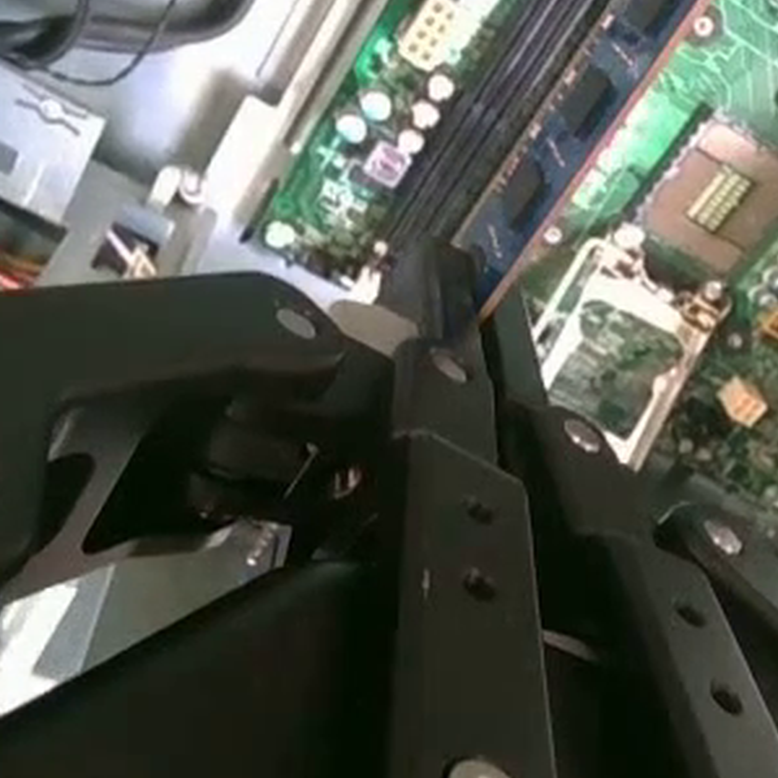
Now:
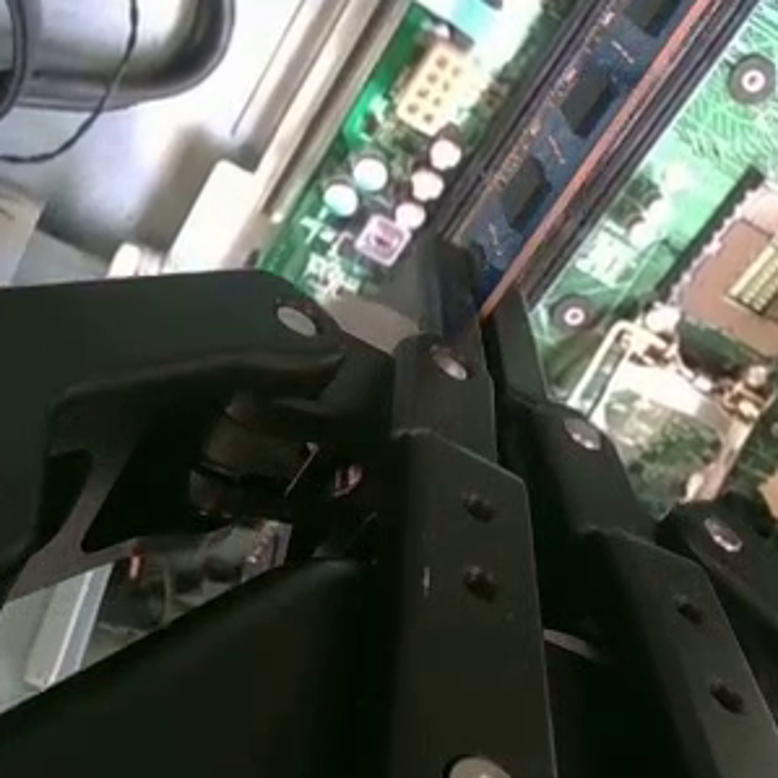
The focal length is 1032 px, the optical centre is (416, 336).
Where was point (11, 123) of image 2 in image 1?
[73, 59]
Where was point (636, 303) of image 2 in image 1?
[606, 223]
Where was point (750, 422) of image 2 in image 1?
[708, 331]
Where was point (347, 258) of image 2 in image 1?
[356, 182]
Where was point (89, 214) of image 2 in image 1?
[135, 143]
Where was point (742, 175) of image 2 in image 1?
[695, 109]
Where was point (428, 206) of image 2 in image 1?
[425, 133]
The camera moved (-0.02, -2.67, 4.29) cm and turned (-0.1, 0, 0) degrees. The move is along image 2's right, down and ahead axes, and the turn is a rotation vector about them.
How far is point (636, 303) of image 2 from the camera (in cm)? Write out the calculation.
Match in image 1: (606, 223)
Lens distortion: small
Corrected for the turn = (606, 223) rotated by (0.1, 0, 0) degrees = (606, 221)
Disparity in y = 221 - 303 = -82 px
Pixels from centre = 221 - 336 = -115 px
Depth = (focal length · move down - pixels from centre · move ahead) / disparity = (1032 · (-2.67) - (-115) · 4.29) / (-82) = (-2755.44 - (-493.35)) / (-82) = -2262.09 / (-82) = 27.6 cm
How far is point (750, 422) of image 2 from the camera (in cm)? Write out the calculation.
Match in image 1: (708, 331)
Lens distortion: small
Corrected for the turn = (708, 331) rotated by (0.1, 0, 0) degrees = (708, 329)
Disparity in y = 329 - 422 = -93 px
Pixels from centre = 329 - 336 = -7 px
Depth = (focal length · move down - pixels from centre · move ahead) / disparity = (1032 · (-2.67) - (-7) · 4.29) / (-93) = (-2755.44 - (-30.03)) / (-93) = -2725.41 / (-93) = 29.3 cm
